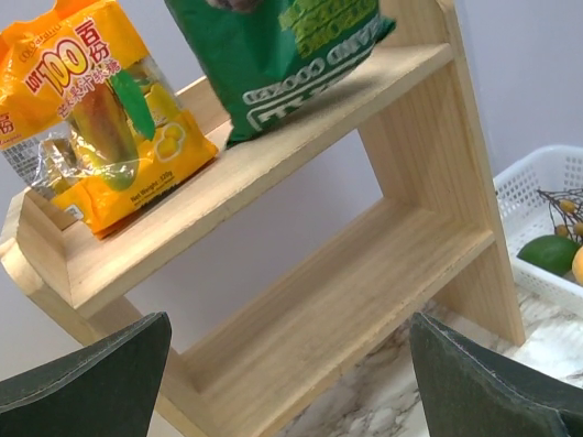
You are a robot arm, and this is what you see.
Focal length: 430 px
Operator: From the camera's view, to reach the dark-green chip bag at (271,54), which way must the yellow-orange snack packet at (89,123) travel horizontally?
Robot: right
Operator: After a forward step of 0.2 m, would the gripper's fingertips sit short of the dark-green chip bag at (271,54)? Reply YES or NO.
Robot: YES
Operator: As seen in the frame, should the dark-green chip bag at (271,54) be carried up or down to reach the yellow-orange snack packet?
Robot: down
